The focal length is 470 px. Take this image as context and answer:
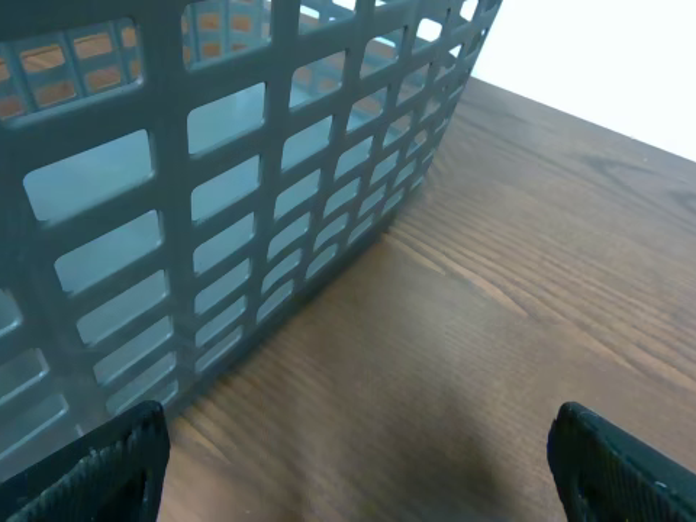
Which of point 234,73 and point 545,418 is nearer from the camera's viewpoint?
point 234,73

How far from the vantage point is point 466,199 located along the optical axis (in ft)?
1.289

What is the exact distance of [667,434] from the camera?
262 millimetres

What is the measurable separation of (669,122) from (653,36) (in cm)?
9.5

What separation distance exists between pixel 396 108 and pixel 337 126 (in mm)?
47

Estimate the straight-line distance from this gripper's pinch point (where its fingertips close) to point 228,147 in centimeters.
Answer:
7.7

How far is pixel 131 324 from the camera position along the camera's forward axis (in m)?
0.138

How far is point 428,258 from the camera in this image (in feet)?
1.098

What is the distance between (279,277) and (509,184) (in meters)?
0.281

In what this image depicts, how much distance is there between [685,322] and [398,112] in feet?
0.890

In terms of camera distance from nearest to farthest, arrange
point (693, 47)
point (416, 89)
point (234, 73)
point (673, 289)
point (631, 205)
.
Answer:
point (234, 73), point (416, 89), point (673, 289), point (631, 205), point (693, 47)

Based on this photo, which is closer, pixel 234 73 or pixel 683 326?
pixel 234 73

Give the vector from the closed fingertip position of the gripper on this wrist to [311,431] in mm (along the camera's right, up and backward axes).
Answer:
(-19, -51, -140)

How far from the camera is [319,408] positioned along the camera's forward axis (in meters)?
0.244

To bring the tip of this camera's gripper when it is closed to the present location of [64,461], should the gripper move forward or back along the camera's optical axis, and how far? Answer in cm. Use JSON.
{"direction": "back", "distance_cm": 2.5}

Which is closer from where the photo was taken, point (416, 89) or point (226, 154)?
point (226, 154)

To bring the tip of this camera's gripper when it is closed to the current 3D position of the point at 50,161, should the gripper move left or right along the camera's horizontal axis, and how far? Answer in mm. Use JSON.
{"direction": "left", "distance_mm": 55}

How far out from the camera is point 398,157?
24.4 cm

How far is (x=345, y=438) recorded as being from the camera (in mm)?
235

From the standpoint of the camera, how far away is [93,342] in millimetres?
129

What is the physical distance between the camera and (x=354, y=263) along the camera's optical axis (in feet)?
1.055

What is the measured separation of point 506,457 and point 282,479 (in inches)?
4.51

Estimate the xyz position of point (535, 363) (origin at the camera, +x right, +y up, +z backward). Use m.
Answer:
(0.114, -0.062, -0.284)

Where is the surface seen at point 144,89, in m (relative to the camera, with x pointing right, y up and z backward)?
(-0.040, 0.034, -0.094)

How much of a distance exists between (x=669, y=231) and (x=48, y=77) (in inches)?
19.54

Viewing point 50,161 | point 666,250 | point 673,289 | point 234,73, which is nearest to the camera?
point 50,161

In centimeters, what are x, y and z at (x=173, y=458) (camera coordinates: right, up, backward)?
(-8.0, -9.1, -21.7)
